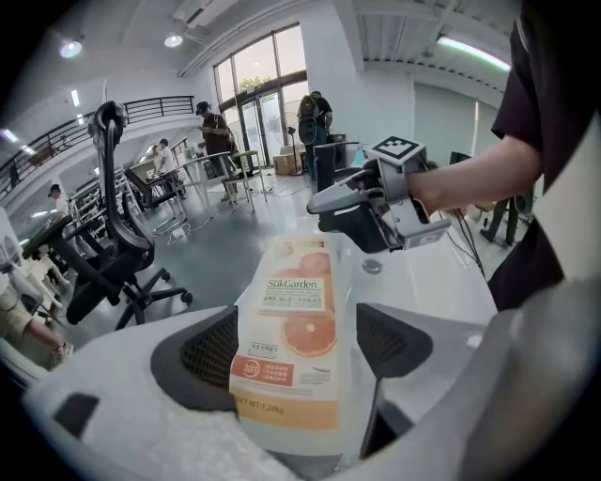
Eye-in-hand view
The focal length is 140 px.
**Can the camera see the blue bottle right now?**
no

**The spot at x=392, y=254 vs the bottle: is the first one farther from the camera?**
yes

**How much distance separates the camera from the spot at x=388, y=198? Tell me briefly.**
I'd say 0.153 metres.

